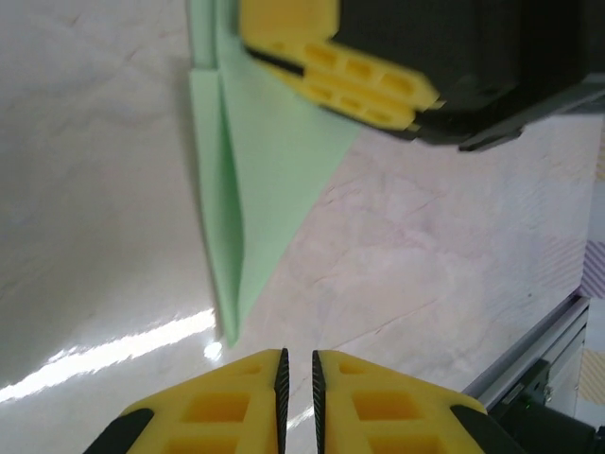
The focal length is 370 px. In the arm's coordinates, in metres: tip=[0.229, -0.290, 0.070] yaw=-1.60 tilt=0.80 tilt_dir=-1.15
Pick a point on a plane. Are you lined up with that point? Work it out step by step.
Plane: at (255, 160)
Going straight down, the gripper lands at: (197, 312)
Gap right in the image ~ 0.024 m
Gap up in the image ~ 0.054 m
Image right, in the arm's axes = (cos(yaw), sin(yaw)) = (cos(-1.60), sin(-1.60)) = (-0.029, -1.000)
Image up, in the arm's axes = (-sin(yaw), cos(yaw)) = (1.000, -0.029)
Move = gap right * image right + gap up * image up = 0.024 * (-0.029, -1.000) + 0.054 * (1.000, -0.029) = (0.053, -0.026) m
Target = tip + move = (0.229, -0.290) + (0.053, -0.026) = (0.282, -0.316) m
Length of the move = sqrt(0.053**2 + (-0.026)**2) = 0.059 m
Lined up (within 0.02 m)? 0.059 >= 0.02, so no
